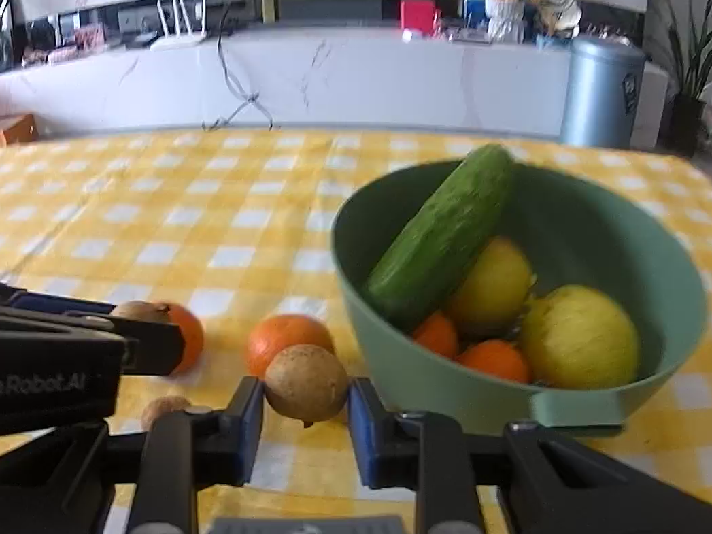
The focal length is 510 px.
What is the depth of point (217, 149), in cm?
55.9
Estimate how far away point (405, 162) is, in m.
0.51
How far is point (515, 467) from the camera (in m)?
0.08
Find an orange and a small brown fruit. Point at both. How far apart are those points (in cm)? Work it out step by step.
Orange: at (282, 330), depth ~ 25.8 cm
Small brown fruit: at (305, 376), depth ~ 14.0 cm
Offset in the image plane ~ 1.2 cm
Depth offset = 25.8 - 14.0 = 11.8 cm
Total distance = sqrt(offset in the image plane**2 + depth offset**2) = sqrt(1.2**2 + 11.8**2) = 11.9 cm
